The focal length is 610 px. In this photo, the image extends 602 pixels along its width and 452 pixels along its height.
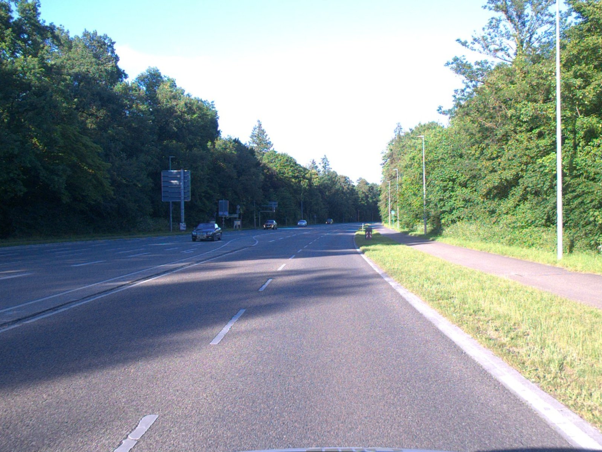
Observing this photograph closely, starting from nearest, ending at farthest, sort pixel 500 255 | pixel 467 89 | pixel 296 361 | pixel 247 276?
pixel 296 361 < pixel 247 276 < pixel 500 255 < pixel 467 89

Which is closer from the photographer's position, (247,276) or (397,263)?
(247,276)

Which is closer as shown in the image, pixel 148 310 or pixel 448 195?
pixel 148 310

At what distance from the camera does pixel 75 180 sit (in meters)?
48.8

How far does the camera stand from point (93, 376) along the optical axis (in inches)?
247

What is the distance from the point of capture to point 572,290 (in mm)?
13667

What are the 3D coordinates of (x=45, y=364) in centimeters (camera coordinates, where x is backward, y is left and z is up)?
(-685, 283, -146)

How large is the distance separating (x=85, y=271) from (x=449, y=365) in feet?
50.0

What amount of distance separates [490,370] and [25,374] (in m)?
4.93

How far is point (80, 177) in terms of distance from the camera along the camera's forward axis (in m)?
50.3

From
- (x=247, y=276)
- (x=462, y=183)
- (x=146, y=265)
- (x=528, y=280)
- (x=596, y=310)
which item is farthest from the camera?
(x=462, y=183)

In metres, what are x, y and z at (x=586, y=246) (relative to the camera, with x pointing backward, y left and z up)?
(-21.43, -10.23, -0.70)

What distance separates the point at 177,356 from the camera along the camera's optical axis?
281 inches

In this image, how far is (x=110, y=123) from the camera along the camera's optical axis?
67.9 meters

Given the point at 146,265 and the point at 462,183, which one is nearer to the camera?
the point at 146,265

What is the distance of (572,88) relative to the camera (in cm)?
2198

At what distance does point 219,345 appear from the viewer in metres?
7.84

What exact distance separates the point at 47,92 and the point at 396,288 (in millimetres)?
35147

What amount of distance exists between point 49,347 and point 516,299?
887cm

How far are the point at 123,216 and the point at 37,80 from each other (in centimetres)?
2043

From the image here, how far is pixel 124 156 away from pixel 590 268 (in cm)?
4819

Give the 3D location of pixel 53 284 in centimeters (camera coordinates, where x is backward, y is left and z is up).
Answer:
(-1525, 612, -138)

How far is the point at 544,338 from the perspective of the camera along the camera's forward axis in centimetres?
848
